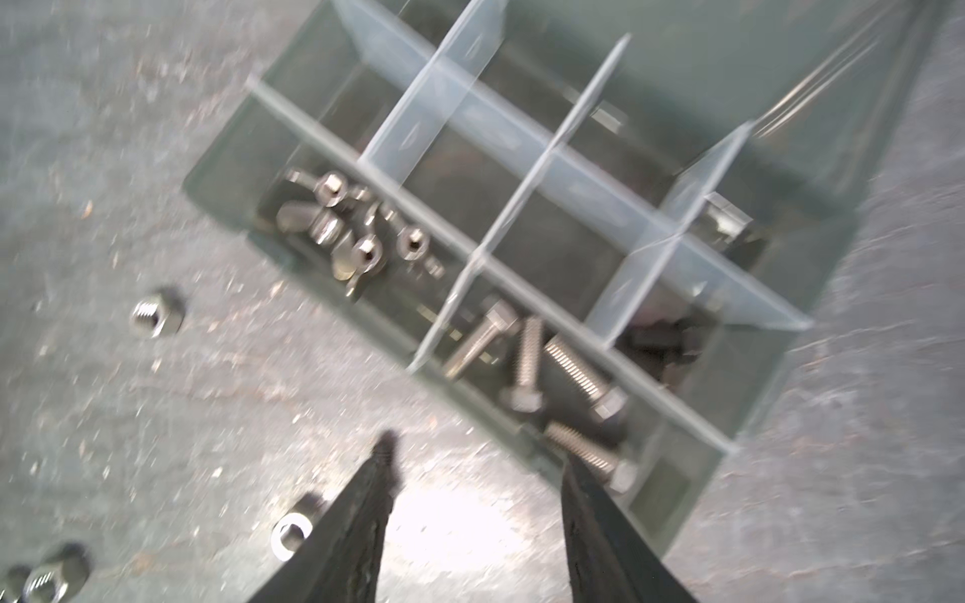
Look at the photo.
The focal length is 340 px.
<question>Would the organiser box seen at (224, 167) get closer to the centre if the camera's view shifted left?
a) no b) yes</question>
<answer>b</answer>
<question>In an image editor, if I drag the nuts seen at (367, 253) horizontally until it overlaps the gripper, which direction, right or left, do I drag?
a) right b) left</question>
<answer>a</answer>
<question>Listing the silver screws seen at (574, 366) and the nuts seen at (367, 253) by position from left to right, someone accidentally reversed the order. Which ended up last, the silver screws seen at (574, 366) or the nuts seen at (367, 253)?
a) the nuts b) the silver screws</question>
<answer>a</answer>
